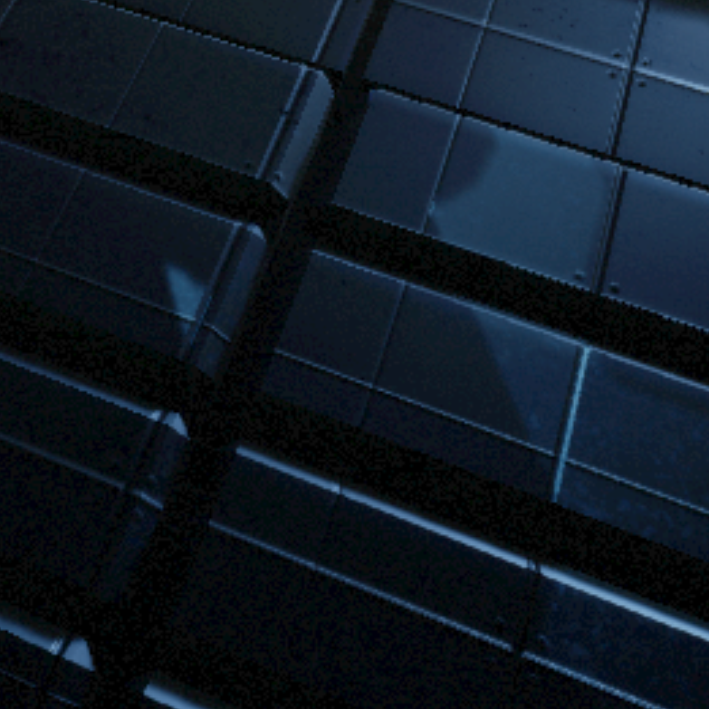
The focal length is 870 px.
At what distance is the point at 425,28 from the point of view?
4.65 metres

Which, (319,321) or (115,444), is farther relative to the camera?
(319,321)

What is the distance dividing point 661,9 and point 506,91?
1.06 meters

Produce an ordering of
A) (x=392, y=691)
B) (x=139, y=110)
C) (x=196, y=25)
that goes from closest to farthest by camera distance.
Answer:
(x=392, y=691) → (x=139, y=110) → (x=196, y=25)

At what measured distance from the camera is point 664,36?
4.89 meters

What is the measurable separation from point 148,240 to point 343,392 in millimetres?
1055

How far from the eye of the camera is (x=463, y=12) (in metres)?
4.73

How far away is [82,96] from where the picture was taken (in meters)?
3.87

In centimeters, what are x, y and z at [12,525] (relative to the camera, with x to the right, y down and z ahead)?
(-128, 64, 313)

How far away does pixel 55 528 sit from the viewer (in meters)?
3.16

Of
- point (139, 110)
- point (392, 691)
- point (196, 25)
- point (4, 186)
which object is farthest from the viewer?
point (196, 25)

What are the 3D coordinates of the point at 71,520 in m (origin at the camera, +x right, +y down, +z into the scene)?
(-1.07, 0.62, 3.18)

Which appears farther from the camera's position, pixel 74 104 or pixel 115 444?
pixel 74 104

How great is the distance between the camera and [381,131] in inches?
161

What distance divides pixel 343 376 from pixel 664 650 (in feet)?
4.79

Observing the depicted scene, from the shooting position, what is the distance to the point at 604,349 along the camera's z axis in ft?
12.9

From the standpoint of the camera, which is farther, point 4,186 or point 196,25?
point 196,25

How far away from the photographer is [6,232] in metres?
3.55

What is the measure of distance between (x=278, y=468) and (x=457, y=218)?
1399 millimetres

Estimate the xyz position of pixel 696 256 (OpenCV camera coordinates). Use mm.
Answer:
(1420, -444, 4136)

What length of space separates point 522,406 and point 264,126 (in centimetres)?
167

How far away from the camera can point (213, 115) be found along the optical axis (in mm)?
3961

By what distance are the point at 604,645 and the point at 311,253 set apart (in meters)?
1.82
